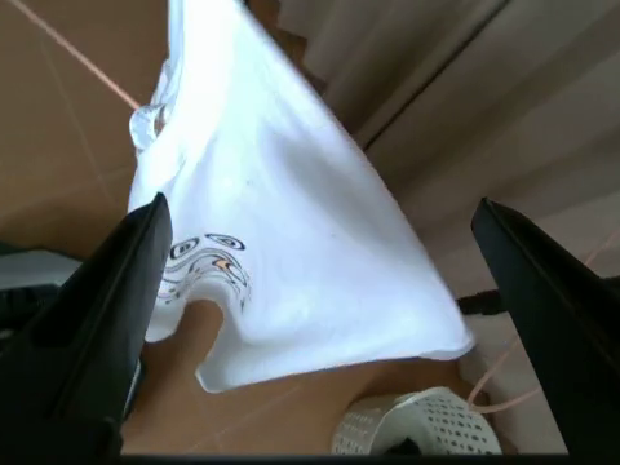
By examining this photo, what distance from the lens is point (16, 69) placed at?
1.139 meters

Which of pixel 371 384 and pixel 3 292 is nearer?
pixel 3 292

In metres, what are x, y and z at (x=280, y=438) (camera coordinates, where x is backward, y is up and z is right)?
(-1.210, -0.600, -0.085)

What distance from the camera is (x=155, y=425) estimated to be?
1.117 m

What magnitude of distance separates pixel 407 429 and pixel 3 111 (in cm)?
156.6

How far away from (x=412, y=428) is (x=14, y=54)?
1.685 metres

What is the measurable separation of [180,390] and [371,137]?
3.103 feet

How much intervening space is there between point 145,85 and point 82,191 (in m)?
0.404

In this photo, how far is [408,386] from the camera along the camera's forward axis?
138.2 cm

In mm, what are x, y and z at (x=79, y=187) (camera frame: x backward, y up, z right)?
(-1132, 125, -644)

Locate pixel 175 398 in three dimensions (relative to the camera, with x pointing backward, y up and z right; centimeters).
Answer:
(-114.6, -46.3, -37.7)

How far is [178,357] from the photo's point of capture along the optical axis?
1.172m

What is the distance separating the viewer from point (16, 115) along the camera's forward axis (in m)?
1.116

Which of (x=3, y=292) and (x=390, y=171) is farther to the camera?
(x=390, y=171)

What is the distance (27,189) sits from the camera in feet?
3.574

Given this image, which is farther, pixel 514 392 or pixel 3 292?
pixel 514 392

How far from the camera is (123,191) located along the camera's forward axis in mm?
1167

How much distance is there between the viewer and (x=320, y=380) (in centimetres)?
128.3

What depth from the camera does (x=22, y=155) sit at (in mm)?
1102

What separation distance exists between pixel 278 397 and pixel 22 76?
1.187 m

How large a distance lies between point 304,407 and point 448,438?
479mm
